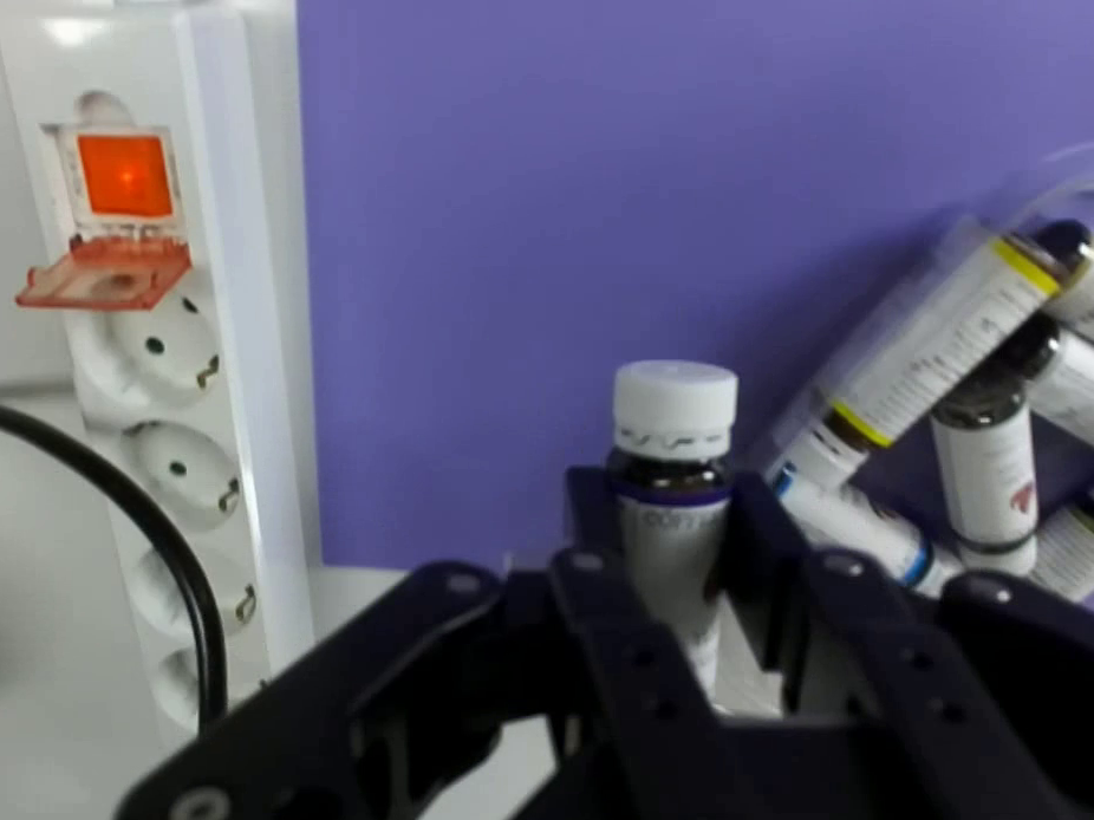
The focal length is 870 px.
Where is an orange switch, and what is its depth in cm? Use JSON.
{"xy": [127, 181], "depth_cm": 22.0}
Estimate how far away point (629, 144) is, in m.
0.243
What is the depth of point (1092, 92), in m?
0.230
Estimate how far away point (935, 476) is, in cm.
27.0
